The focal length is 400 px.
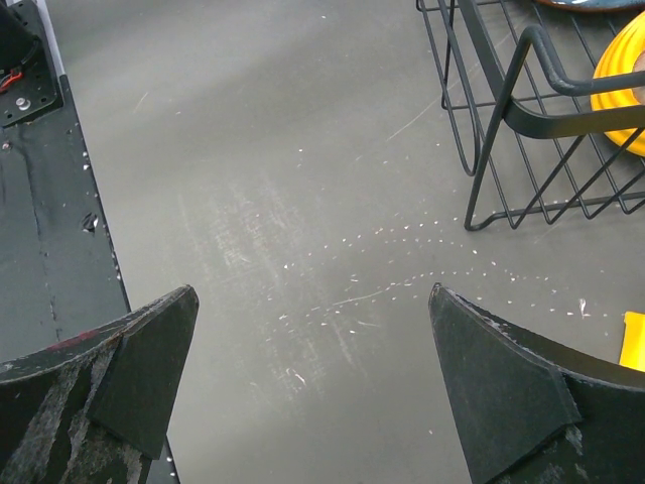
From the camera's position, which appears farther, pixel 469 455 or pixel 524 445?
pixel 469 455

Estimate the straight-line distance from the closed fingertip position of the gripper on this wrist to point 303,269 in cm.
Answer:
17.2

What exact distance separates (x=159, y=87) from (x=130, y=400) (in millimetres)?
404

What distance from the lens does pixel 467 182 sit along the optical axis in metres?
0.327

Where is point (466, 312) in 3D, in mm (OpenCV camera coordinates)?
(43, 20, 117)

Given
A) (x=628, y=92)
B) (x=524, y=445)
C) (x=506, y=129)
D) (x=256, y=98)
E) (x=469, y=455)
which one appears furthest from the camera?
(x=256, y=98)

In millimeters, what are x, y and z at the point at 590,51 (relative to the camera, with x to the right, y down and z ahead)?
(226, -163, 330)

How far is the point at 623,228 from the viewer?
0.293 m

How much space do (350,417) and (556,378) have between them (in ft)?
0.743

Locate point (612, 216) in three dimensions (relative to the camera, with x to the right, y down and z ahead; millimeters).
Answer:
(221, -22, 297)

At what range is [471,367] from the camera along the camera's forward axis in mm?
111

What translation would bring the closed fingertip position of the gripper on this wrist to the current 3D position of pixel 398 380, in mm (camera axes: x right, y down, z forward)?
(58, 76, 130)

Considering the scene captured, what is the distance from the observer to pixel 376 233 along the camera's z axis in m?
0.322

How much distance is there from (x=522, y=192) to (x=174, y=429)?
1.063 ft

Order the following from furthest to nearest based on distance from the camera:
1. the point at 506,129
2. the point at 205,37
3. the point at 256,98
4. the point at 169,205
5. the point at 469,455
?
the point at 205,37 > the point at 256,98 > the point at 169,205 > the point at 506,129 > the point at 469,455

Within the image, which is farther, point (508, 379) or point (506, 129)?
point (506, 129)

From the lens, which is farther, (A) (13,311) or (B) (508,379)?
(A) (13,311)

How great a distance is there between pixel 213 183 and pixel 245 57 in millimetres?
151

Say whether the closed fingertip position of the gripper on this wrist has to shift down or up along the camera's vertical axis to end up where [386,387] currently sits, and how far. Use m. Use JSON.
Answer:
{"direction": "down", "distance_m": 0.081}

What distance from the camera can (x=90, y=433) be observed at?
8.2 cm

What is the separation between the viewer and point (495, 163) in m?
0.326

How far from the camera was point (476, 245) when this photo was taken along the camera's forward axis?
12.04 inches

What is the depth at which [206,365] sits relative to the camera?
30.4 centimetres

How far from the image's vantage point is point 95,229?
0.365 metres

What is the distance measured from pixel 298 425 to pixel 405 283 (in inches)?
5.09

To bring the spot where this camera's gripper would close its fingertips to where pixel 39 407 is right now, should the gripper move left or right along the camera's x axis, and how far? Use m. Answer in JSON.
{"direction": "left", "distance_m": 0.045}

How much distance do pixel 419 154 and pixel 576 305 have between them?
16.8 centimetres
